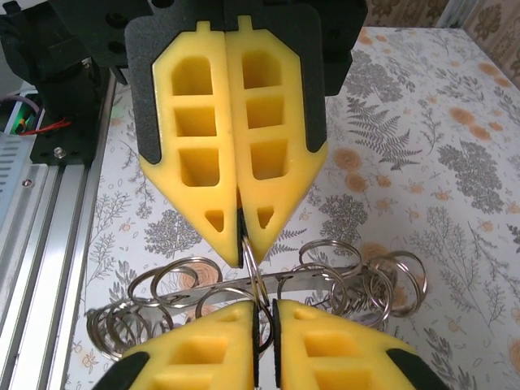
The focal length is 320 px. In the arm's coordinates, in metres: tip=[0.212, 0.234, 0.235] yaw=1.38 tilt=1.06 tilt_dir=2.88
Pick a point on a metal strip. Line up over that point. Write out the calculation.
Metal strip: at (66, 333)
Going straight down, the gripper lands at: (234, 383)
Error right in the image ~ -0.154 m
Error up in the image ~ 0.039 m
Image right, in the arm's axes = (cos(yaw), sin(yaw)) = (cos(1.38), sin(1.38)) = (0.190, 0.982)
Image up, in the arm's axes = (-sin(yaw), cos(yaw)) = (-0.982, 0.190)
Move = error right * image right + error up * image up = -0.154 * (0.190, 0.982) + 0.039 * (-0.982, 0.190) = (-0.068, -0.144) m
Goal = tip + move = (0.212, 0.234) + (-0.068, -0.144) = (0.144, 0.090) m
Distance to move = sqrt((-0.068)**2 + (-0.144)**2) = 0.159 m
Lined up already (within 0.02 m)? 0.159 >= 0.02, so no
